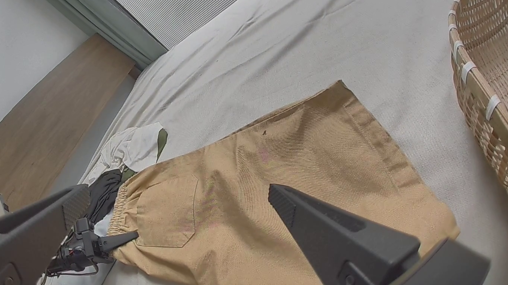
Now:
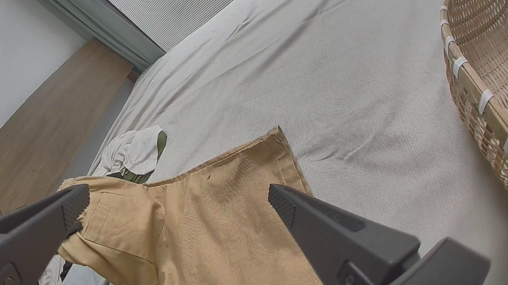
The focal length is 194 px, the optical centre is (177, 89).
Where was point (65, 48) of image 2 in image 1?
[67, 42]
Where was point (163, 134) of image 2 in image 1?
[163, 132]
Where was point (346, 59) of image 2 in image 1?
[352, 61]
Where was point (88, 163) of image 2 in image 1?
[87, 159]
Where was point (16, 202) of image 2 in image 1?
[13, 196]
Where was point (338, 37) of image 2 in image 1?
[344, 39]
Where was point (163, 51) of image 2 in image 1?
[165, 49]
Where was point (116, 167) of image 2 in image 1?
[115, 164]
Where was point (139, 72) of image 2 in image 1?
[141, 69]
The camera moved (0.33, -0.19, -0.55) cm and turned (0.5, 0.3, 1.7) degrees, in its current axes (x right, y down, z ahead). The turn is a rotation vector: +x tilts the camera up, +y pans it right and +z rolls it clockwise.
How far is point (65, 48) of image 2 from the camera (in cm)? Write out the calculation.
Match in image 1: (67, 42)
Lens distortion: too large to triangulate
Depth ≈ 126.5 cm
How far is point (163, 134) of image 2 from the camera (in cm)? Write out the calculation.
Match in image 1: (163, 132)
Lens distortion: small
With the camera's turn undone = (163, 132) rotated by (-0.5, -0.3, -1.7) degrees = (163, 134)
Shift in x = 163 - 163 = 0 px, too small to triangulate
Depth ≈ 54.5 cm
